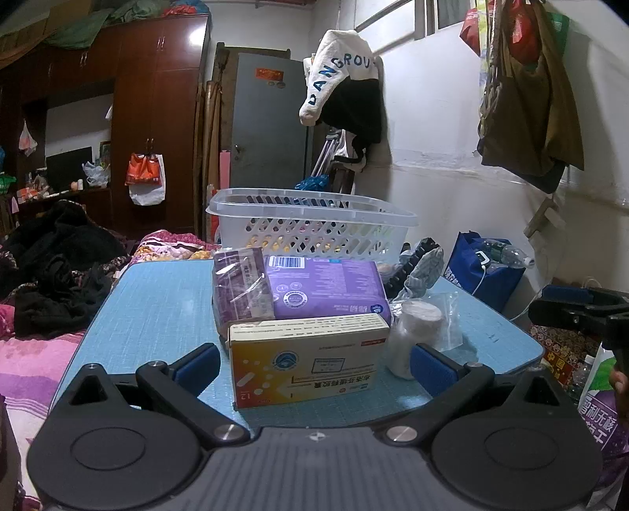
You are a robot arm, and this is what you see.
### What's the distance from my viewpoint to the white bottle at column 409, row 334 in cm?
24.3cm.

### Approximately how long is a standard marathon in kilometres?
A standard marathon is approximately 42.2 kilometres long.

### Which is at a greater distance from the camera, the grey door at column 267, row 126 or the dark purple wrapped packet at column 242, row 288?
The grey door.

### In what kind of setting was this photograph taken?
It was taken indoors, in a cluttered lived-in room with a wardrobe and clothes hanging on the wall.

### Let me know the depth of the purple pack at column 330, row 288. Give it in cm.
26.2cm.

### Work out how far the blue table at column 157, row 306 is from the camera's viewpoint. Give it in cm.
33.7cm.

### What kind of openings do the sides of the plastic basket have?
The sides of the basket are perforated with rows of small openings.

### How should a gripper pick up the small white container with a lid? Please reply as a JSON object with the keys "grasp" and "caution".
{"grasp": "close the jaws around the sides of the body", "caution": "use gentle force and keep it upright"}

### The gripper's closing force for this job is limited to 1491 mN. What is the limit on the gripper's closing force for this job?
The closing force is limited to 1491 mN.

